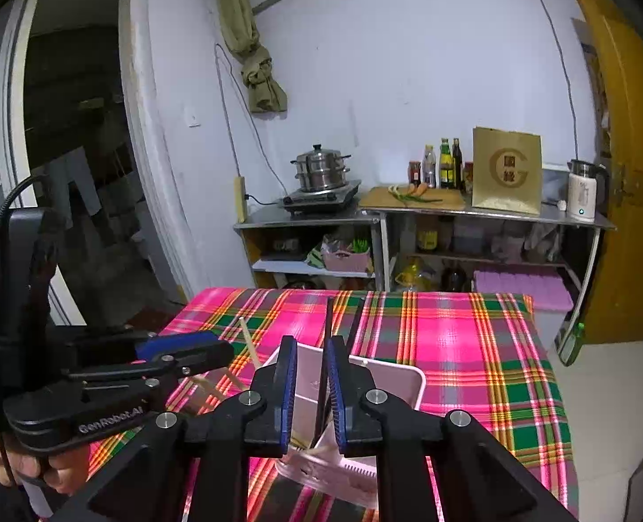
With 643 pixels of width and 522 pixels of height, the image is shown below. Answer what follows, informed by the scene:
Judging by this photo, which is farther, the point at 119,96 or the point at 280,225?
the point at 119,96

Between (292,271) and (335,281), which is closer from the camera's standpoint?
(292,271)

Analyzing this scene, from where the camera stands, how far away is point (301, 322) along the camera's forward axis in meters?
0.516

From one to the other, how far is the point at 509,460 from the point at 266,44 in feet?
6.115

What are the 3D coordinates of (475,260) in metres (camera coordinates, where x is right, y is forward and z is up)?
(0.775, 1.218, 0.014)

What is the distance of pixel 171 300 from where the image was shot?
1.920 meters

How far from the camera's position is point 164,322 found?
1.735 m

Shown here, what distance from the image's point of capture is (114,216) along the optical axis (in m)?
2.295

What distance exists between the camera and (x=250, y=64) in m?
1.209

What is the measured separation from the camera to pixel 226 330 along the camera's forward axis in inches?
20.61

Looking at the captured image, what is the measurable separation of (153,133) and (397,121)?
1.170 metres

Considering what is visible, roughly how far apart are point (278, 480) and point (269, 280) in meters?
1.376

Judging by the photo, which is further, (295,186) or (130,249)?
(130,249)

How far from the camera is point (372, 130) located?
1324 millimetres

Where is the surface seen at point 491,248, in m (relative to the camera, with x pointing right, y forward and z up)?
(0.872, 1.206, 0.077)

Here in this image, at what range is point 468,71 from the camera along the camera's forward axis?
3.175 ft

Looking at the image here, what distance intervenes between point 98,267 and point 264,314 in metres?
2.855
